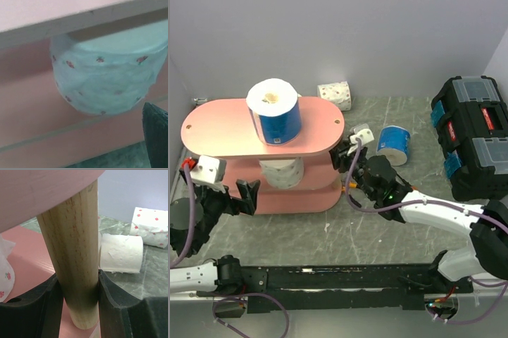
**Question:** Where along the depth axis is the spot at pixel <15, 55>, counting from the camera (centimetres)?
**Answer:** Approximately 33.8 centimeters

**Question:** Where along the depth axis is the spot at pixel <58, 102>, counting from the camera (centimetres)?
**Answer:** Approximately 31.0 centimeters

**Question:** Where along the depth axis is the spot at pixel <10, 80>, counting from the camera (centimetres)?
**Answer:** Approximately 32.0 centimeters

**Question:** Where along the depth axis is the spot at pixel <32, 126>, counting from the camera (centimetres)?
**Answer:** Approximately 29.7 centimeters

**Question:** Where along the depth axis is the spot at pixel <139, 129>, counting from the camera (centimetres)?
**Answer:** Approximately 47.8 centimeters

**Question:** Where along the depth axis is the spot at pixel <150, 133>, counting from the camera (centimetres)?
**Answer:** Approximately 13.7 centimeters

